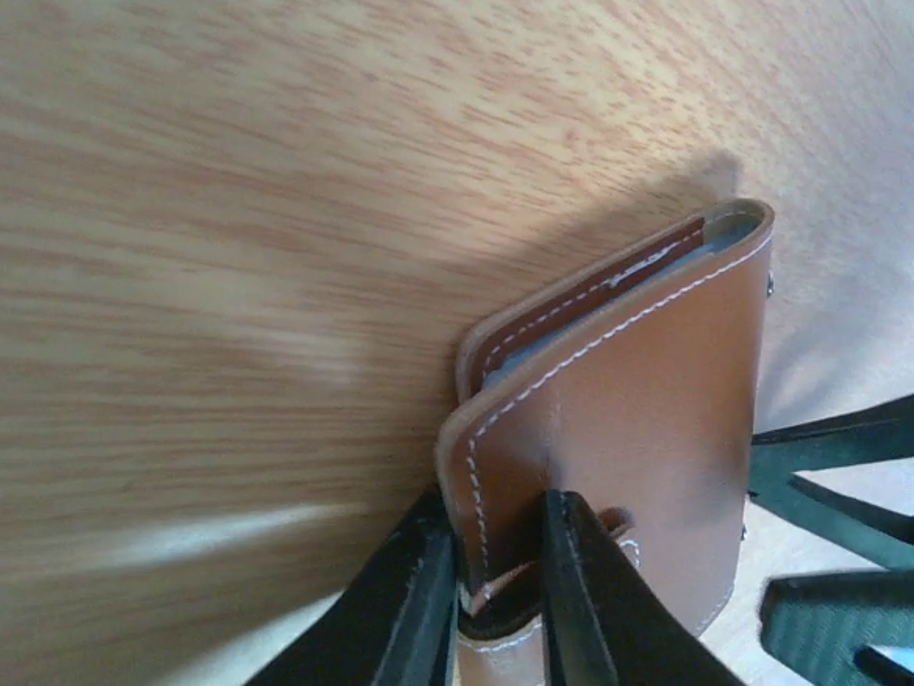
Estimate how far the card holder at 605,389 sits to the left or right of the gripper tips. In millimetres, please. Close to 16 mm right.
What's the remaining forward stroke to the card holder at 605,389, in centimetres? The card holder at 605,389: 0.7 cm.
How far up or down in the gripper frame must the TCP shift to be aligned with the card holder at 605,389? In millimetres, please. It's 21 mm up in the gripper's frame.
